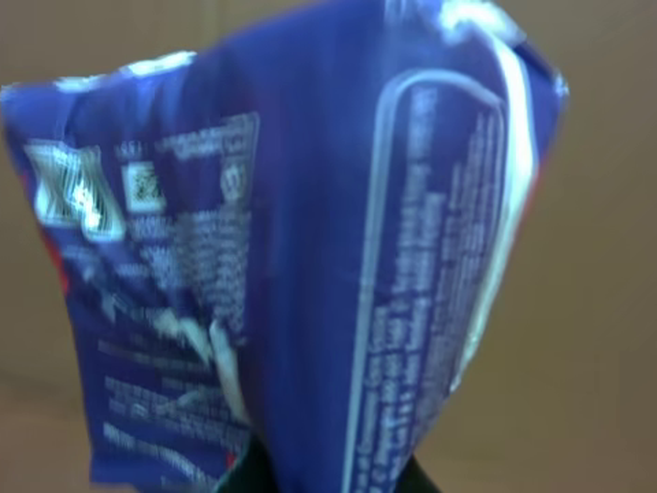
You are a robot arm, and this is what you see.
Question: Who's closer to the camera, the spot at pixel column 570, row 193 or the spot at pixel column 576, row 366?
Answer: spot at pixel column 570, row 193

Question: Estimate the distance that separates the spot at pixel column 492, row 364 and the spot at pixel column 576, row 366. Report lengths in meters.
Answer: 0.098

Question: The spot at pixel column 493, row 453 is how far from the camera in meters?
Answer: 0.594

